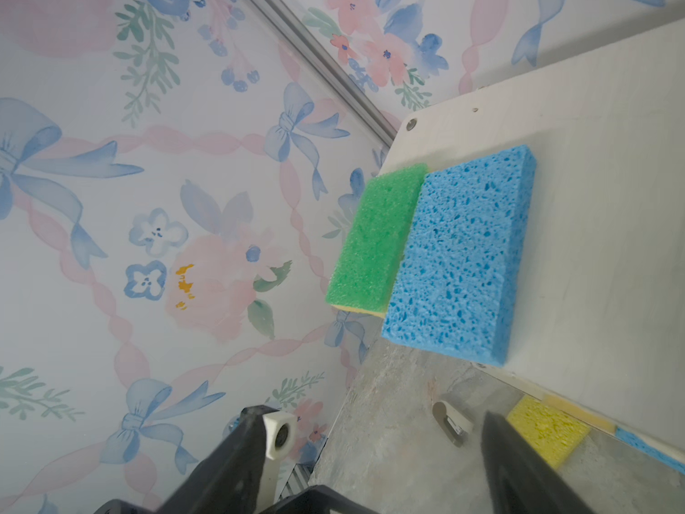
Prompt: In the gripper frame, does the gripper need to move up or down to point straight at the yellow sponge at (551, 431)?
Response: To aim directly at the yellow sponge at (551, 431), the end effector must shift, in its own frame, down.

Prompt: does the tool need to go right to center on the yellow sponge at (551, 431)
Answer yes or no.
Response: Yes.

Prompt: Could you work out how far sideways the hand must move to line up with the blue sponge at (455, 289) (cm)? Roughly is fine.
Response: To be in line with the blue sponge at (455, 289), the fingertips should slide 5 centimetres to the right.

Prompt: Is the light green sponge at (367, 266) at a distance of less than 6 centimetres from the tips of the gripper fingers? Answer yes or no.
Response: No.

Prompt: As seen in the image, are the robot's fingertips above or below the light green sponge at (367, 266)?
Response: The robot's fingertips appear below the light green sponge at (367, 266) in the image.

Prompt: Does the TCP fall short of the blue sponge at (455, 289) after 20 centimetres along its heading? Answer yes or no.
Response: No.

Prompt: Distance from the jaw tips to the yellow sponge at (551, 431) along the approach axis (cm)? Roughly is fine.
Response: The yellow sponge at (551, 431) lies ahead of the gripper tips, along the gripper axis, by 19 centimetres.

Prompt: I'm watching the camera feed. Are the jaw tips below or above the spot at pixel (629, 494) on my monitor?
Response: In the 2D image, the jaw tips are above the spot at pixel (629, 494).

